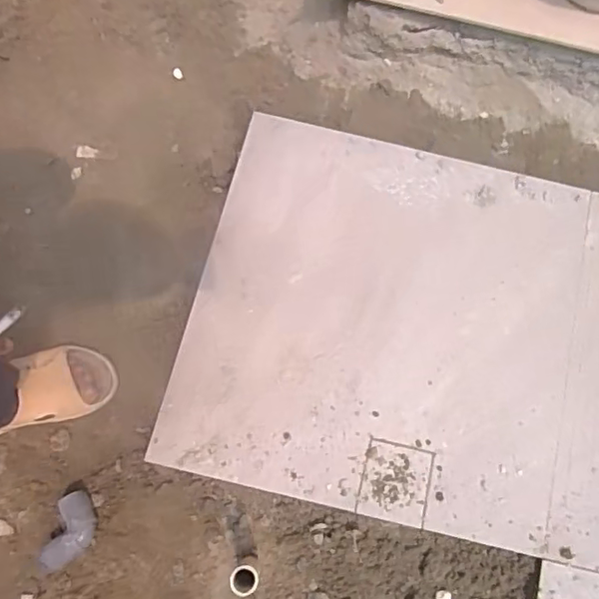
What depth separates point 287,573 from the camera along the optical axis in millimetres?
866

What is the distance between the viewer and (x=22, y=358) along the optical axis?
911 millimetres

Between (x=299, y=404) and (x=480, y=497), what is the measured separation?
0.977 feet

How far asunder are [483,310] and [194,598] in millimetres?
603

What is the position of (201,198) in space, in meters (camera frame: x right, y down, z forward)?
(-0.167, -0.176, 1.024)

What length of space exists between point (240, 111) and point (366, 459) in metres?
0.646

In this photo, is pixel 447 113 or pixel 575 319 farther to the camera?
pixel 447 113

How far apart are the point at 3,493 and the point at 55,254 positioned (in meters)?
0.380

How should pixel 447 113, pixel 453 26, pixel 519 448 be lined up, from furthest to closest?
1. pixel 447 113
2. pixel 453 26
3. pixel 519 448

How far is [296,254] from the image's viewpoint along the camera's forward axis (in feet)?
3.051

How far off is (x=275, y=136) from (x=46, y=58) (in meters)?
0.456

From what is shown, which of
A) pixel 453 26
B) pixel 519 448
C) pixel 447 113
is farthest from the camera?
pixel 447 113

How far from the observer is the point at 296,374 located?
0.886m

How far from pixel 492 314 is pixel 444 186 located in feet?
0.776

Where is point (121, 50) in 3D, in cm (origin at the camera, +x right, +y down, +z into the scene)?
(-32.5, -46.1, 110.2)

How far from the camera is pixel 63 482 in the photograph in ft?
2.999

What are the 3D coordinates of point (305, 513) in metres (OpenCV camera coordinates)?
(0.012, 0.313, 0.856)

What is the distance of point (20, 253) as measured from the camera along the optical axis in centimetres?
100.8

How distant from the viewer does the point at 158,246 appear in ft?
3.306

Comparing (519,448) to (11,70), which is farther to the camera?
(11,70)

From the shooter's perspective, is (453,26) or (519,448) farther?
(453,26)

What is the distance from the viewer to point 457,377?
2.863 feet

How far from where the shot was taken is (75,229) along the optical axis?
1023 millimetres
